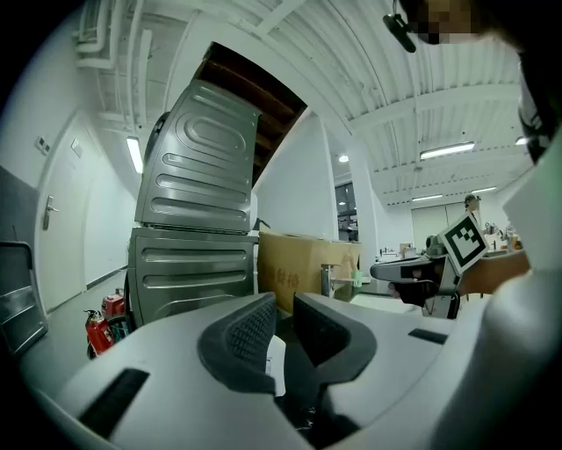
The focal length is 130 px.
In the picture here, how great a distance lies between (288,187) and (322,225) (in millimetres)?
669

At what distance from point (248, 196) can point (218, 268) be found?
0.365m

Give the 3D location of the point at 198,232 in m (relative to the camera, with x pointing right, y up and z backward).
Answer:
(-0.324, -0.024, -0.463)

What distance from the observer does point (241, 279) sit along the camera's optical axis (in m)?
0.567

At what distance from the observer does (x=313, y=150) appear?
1.373 m

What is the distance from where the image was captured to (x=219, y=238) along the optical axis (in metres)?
0.518

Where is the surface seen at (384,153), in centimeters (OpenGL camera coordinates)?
(210.3, 151.9, -215.3)

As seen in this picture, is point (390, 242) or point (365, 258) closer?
point (365, 258)

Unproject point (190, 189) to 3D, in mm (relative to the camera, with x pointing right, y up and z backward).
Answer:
(-360, 145, -451)

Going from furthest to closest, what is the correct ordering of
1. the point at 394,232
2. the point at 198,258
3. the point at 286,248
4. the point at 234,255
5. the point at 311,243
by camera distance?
1. the point at 394,232
2. the point at 286,248
3. the point at 311,243
4. the point at 234,255
5. the point at 198,258

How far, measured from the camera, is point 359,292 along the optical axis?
608mm

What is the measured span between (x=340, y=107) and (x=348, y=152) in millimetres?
745

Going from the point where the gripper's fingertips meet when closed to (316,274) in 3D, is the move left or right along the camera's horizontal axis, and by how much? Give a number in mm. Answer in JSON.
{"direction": "right", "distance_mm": 152}

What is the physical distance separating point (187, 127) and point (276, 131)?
1398 millimetres

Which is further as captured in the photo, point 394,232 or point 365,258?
point 394,232

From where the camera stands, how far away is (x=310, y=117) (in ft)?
4.733

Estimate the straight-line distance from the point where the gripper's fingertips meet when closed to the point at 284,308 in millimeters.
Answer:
725

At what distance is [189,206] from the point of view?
1.454 feet

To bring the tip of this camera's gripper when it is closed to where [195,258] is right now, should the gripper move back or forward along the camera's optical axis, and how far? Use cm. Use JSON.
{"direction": "forward", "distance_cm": 33.3}

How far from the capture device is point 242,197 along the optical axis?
61.5cm

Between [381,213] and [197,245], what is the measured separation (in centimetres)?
611.7

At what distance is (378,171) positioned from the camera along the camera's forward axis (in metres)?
2.809

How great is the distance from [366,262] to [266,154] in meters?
2.045

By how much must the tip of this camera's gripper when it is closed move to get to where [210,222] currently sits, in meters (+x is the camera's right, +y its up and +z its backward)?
(-0.301, 0.068, -0.388)

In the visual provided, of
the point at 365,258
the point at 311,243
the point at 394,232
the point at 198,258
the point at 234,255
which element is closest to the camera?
the point at 198,258

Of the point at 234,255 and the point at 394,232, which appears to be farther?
the point at 394,232

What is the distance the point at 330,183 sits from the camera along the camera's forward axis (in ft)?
4.016
